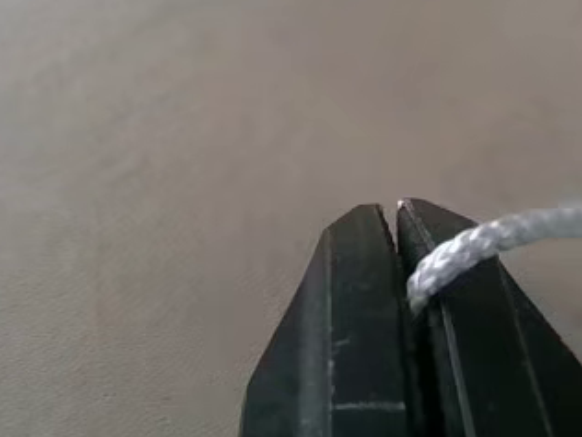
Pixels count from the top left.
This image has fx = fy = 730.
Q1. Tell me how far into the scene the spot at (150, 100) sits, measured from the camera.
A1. The distance from the camera to the spot at (150, 100) is 5.0 inches.

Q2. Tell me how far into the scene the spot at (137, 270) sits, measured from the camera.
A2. The distance from the camera to the spot at (137, 270) is 4.3 inches.

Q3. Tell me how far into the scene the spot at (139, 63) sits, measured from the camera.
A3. The distance from the camera to the spot at (139, 63) is 5.2 inches.

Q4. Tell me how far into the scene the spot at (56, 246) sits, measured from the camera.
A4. The distance from the camera to the spot at (56, 246) is 4.4 inches.

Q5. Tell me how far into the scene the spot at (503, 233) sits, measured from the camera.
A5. The distance from the camera to the spot at (503, 233) is 3.0 inches.

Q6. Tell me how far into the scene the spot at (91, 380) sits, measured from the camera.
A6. The distance from the camera to the spot at (91, 380) is 4.0 inches.

